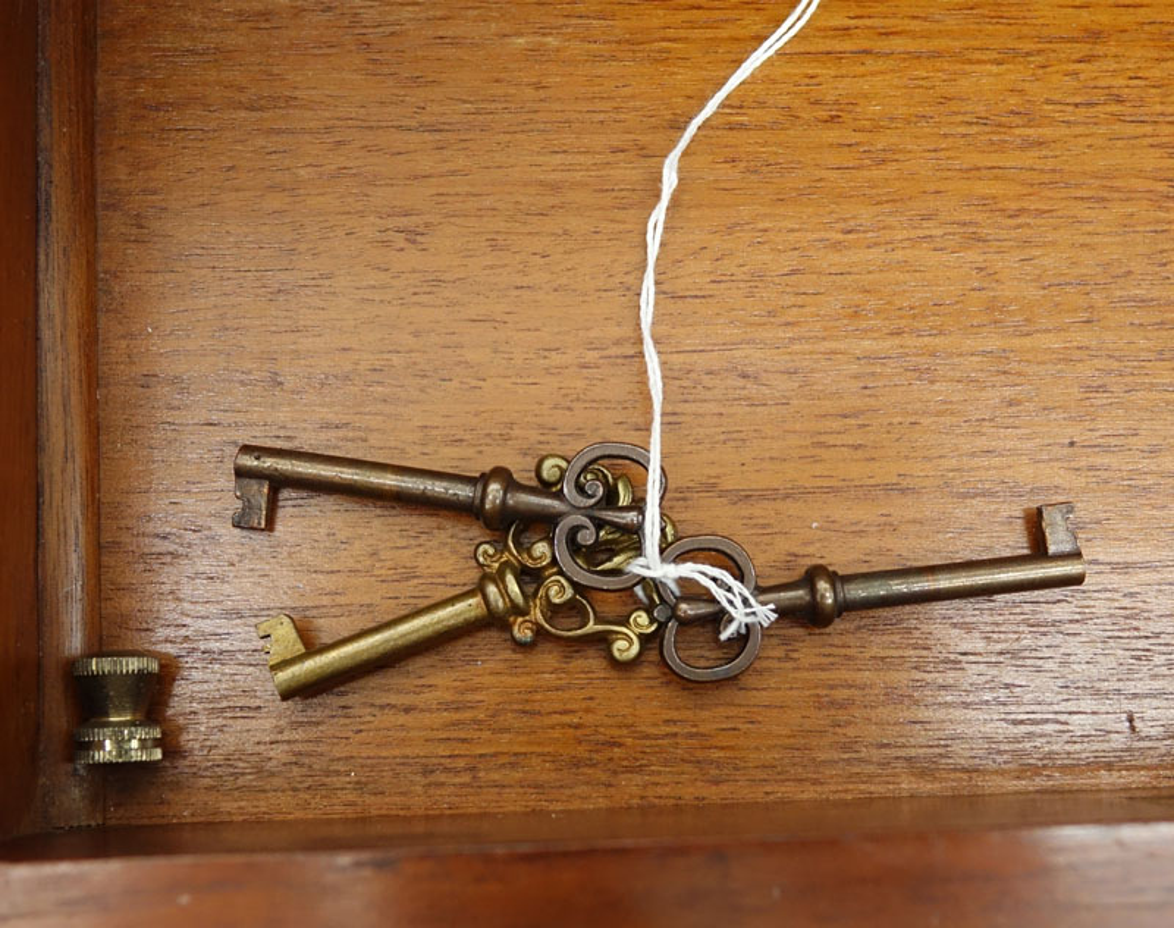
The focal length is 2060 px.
**Question:** Quick check: width of the string knot?
**Answer:** 11mm

**Question:** How far away from the viewer does the string knot sit?
1. 3180mm
2. 733mm
3. 1527mm
4. 352mm
**Answer:** 4. 352mm

**Question:** What does the key shaft @ (920, 582) measure lengthwise?
1. 111mm
2. 71mm
**Answer:** 2. 71mm

**Question:** I'd like the distance from the camera to the key ring loop @ (675, 624).
1. 358mm
2. 173mm
3. 40mm
4. 83mm
**Answer:** 1. 358mm

**Question:** Before I go further, how long is the brass knob @ (116, 708)?
**Answer:** 18mm

